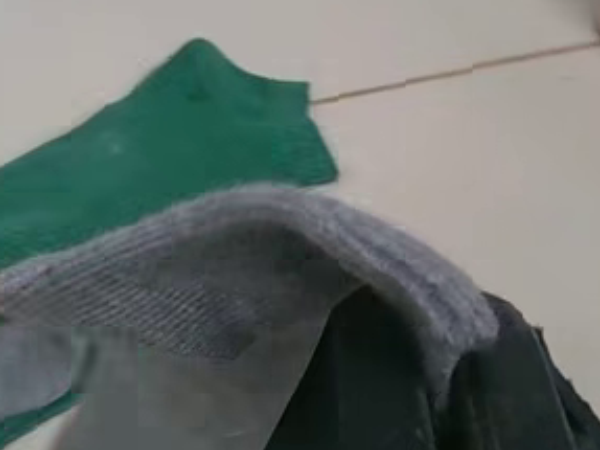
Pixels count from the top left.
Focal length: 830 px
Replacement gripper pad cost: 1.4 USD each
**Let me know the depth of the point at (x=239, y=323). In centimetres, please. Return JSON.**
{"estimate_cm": 9.6}

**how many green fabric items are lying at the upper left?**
There is one green fabric item there.

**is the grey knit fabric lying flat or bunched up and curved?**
bunched up and curved

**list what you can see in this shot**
green fabric item, grey knit fabric, dark gripper parts, tiled floor

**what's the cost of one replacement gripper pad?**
1.4 USD

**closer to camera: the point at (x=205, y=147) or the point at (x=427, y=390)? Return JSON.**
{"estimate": "point at (x=427, y=390)"}

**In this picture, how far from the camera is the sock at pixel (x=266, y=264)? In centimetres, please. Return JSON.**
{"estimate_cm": 8.8}

